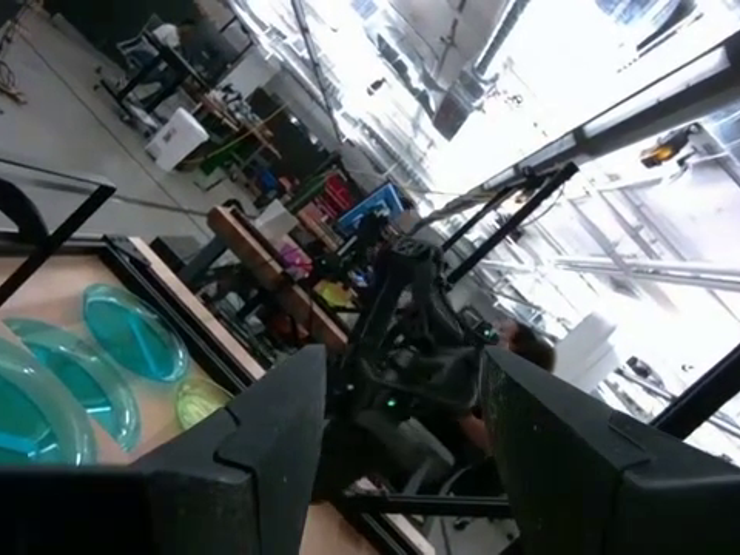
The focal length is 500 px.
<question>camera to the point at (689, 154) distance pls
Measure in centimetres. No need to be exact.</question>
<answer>266 cm.</answer>
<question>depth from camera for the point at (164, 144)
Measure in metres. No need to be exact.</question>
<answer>4.56 m.</answer>
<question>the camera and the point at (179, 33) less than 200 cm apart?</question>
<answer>No.</answer>
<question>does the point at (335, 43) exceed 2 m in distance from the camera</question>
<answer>Yes.</answer>
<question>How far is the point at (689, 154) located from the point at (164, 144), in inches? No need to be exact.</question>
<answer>162 in.</answer>
